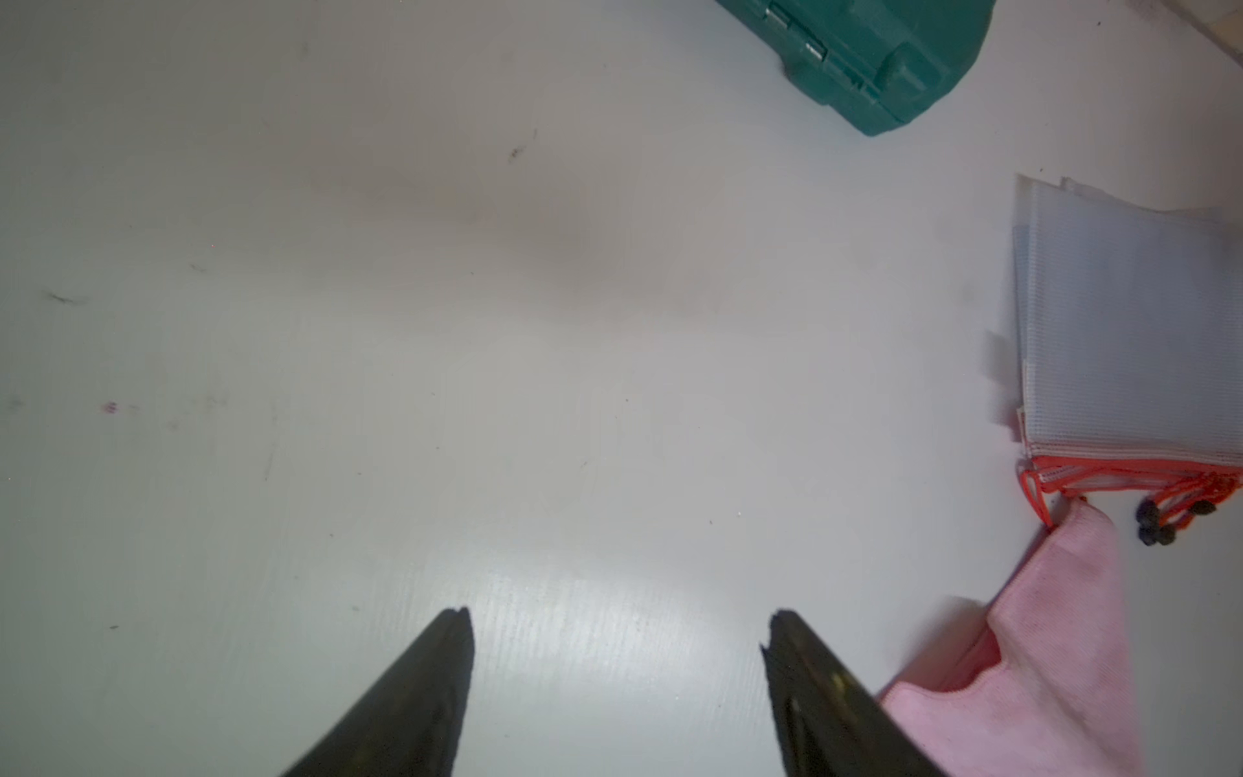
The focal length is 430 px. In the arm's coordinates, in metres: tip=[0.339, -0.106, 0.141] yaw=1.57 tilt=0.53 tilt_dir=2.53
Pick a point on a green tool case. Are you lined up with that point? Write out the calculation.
Green tool case: pixel (874, 54)
Spot straight below the gripper: (536, 484)
Offset right in the picture ≈ 0.155 m
Offset up in the picture ≈ 0.195 m
Picture right, in the arm's axes = (cos(yaw), sin(yaw)) = (cos(1.57), sin(1.57)) = (0.001, 1.000)
Picture up, in the arm's axes = (-sin(yaw), cos(yaw)) = (-1.000, 0.001)
Move = offset right * picture right + offset up * picture up = 0.155 * (0.001, 1.000) + 0.195 * (-1.000, 0.001) = (-0.195, 0.155) m
Target = tip + move = (0.339, -0.106) + (-0.195, 0.155) = (0.144, 0.049) m
Length of the move = sqrt((-0.195)^2 + 0.155^2) = 0.249 m
Lined up (within 0.02 m)? 0.249 >= 0.02, so no
